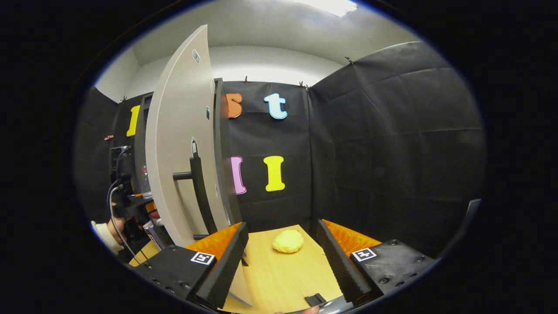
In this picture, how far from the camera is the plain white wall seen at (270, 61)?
108.9 cm

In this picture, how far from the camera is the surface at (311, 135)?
103.3 cm

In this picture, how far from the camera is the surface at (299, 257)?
49.8 cm

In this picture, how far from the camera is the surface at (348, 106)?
68.0 cm

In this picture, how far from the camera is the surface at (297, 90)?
104.3 cm

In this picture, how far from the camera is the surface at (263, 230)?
93.5 cm

